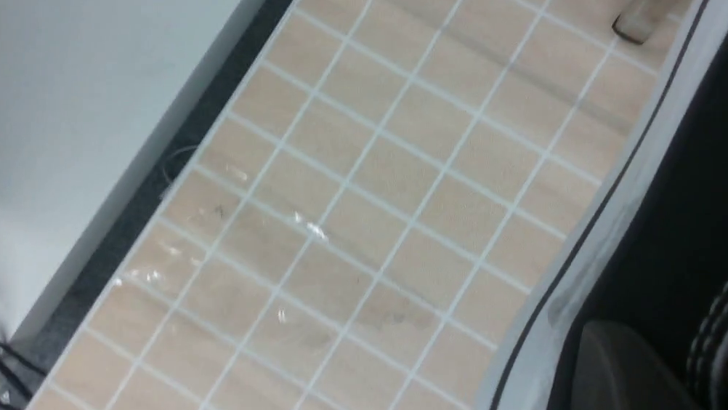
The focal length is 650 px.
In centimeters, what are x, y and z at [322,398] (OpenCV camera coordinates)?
(-2.5, 11.5, 39.1)

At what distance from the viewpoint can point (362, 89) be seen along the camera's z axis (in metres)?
0.413

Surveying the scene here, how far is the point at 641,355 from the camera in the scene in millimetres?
99

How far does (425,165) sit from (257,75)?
0.121 m

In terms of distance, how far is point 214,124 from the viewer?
0.417 meters

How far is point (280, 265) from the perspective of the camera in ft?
1.321

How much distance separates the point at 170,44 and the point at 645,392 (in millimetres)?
394

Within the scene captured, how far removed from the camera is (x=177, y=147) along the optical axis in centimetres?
42.5

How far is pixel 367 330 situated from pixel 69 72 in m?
0.252

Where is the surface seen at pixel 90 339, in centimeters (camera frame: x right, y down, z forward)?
(-16.7, 8.2, 40.5)

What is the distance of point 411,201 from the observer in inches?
15.82

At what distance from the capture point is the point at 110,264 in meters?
0.416

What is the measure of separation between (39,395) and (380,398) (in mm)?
206

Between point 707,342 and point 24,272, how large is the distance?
0.401m

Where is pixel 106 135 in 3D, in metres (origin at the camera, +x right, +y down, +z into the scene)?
(-0.163, -0.044, 0.420)

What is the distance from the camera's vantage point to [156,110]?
1.377 ft

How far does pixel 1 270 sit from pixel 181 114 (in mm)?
146

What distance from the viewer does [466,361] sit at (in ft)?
1.273
